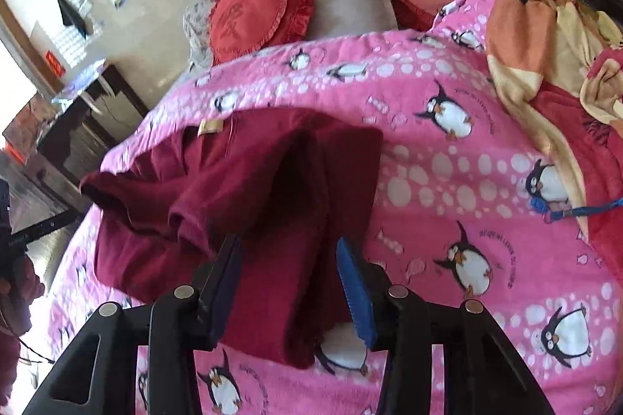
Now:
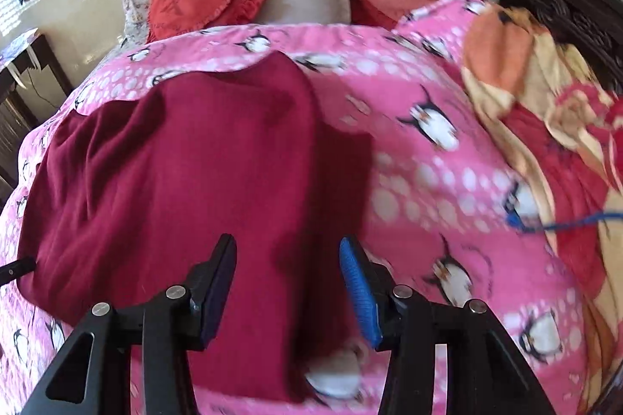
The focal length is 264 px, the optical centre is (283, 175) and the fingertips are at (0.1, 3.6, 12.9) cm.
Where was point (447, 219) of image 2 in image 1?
[465, 204]
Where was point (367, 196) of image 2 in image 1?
[379, 186]
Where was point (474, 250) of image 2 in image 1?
[494, 236]
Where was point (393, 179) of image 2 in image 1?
[411, 169]
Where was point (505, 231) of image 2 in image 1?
[530, 216]
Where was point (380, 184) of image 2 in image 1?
[397, 174]
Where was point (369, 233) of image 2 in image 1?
[382, 219]
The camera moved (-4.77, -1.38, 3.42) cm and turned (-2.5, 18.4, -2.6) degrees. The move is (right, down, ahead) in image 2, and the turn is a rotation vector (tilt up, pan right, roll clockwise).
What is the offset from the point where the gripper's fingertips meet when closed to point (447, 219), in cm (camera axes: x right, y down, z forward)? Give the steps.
In image 1: (465, 204)
Lens distortion: large, but it mostly cancels out here
Corrected for the turn = (465, 204) rotated by (2.5, -18.4, 2.6) degrees = (358, 194)
Disparity in x = 358 − 447 = -89 px
Pixels from centre = 358 − 283 = 75 px
Depth = (focal length × move right − pixels from centre × move ahead) / disparity = (264 × (-4.77) − 75 × 3.42) / (-89) = (-1259.28 − 256.5) / (-89) = -1515.78 / (-89) = 17.0 cm
Right of the camera ≈ 12.4 cm
Down from the camera ≈ 3.3 cm
From the fingertips = (right, down, depth) − fingertips = (12.4, 3.3, 17.0) − (0.1, 3.6, 12.9) = (12.3, -0.3, 4.1) cm
If I closed now, would that point be between the fingertips? no
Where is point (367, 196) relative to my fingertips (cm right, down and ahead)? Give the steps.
In image 1: (379, 186)
Lens distortion: small
Corrected for the turn = (379, 186) rotated by (2.5, -18.4, 2.6) degrees = (290, 176)
Disparity in x = 290 − 367 = -77 px
Pixels from centre = 290 − 283 = 7 px
Depth = (focal length × move right − pixels from centre × move ahead) / disparity = (264 × (-4.77) − 7 × 3.42) / (-77) = (-1259.28 − 23.94) / (-77) = -1283.22 / (-77) = 16.7 cm
Right of the camera ≈ 5.5 cm
Down from the camera ≈ 1.4 cm
From the fingertips = (right, down, depth) − fingertips = (5.5, 1.4, 16.7) − (0.1, 3.6, 12.9) = (5.4, -2.2, 3.8) cm
If I closed now, would that point be between the fingertips? no
